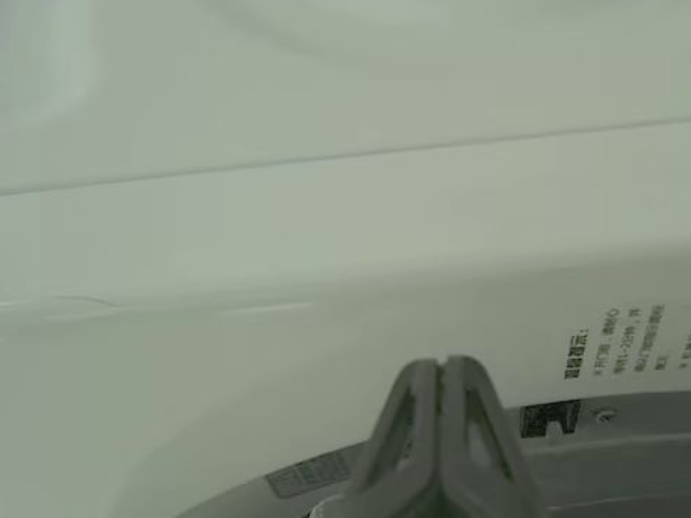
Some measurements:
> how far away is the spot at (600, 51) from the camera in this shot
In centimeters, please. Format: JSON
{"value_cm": 20.9}
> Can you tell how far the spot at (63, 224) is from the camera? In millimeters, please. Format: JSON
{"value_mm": 179}
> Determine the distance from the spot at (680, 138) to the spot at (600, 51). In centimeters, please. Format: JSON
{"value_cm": 4.4}
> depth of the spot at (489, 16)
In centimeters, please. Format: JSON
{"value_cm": 22.7}
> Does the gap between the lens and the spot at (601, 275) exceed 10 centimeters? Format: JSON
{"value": true}
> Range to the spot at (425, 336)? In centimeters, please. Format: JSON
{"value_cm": 17.6}
